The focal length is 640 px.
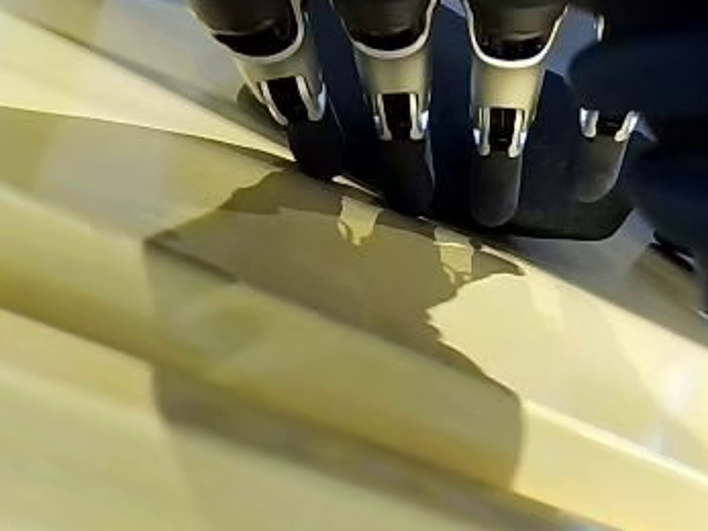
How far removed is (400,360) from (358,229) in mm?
55

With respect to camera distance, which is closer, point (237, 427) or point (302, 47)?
point (237, 427)

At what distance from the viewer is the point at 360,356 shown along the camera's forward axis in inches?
2.78

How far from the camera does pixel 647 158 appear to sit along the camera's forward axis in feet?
0.193

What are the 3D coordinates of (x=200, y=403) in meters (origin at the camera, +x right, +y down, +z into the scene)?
(-0.016, 0.015, 0.068)

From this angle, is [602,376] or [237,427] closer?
[237,427]

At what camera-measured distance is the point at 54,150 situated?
87 mm

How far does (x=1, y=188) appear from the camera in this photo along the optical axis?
69 millimetres

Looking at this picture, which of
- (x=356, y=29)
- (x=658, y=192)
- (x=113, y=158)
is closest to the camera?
(x=658, y=192)

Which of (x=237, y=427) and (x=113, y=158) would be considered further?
(x=113, y=158)

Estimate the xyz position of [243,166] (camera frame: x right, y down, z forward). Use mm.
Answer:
(-21, -19, 130)

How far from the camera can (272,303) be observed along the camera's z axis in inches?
2.78

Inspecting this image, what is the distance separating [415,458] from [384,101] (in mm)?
106

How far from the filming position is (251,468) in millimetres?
67

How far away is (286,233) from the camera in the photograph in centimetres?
9.7

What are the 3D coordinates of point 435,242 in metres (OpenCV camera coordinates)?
(0.019, -0.005, 0.148)

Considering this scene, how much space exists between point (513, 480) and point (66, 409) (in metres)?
0.048

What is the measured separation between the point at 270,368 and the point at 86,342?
0.059 feet

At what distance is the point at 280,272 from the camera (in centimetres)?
8.0

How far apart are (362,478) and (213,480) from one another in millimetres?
16

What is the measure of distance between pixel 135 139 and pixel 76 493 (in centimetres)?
6.0

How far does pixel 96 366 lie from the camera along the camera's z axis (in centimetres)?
6.7

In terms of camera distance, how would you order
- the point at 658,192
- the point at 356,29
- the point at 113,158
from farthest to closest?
the point at 356,29 → the point at 113,158 → the point at 658,192
